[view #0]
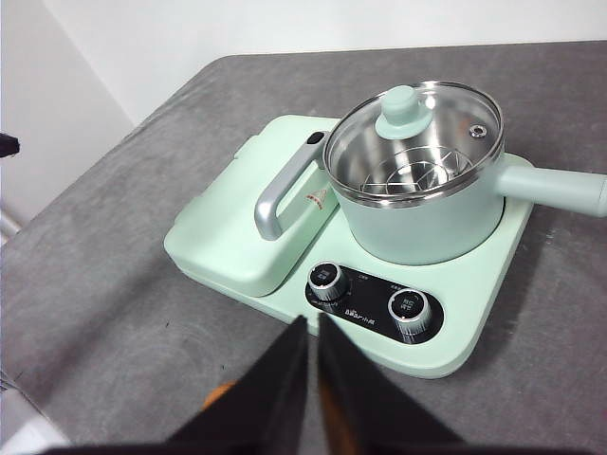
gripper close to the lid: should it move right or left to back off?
Left.
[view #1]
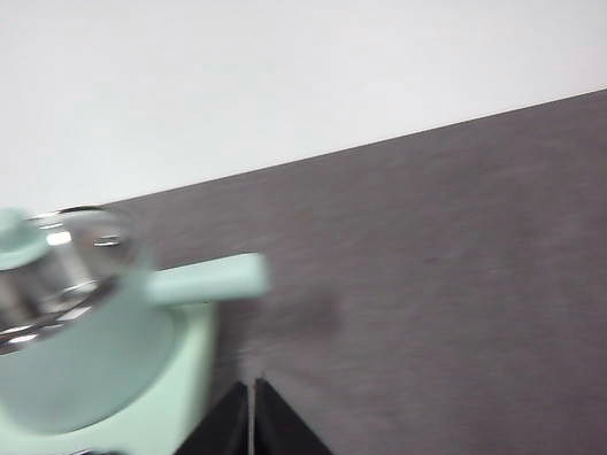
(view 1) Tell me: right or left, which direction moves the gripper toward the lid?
Left.
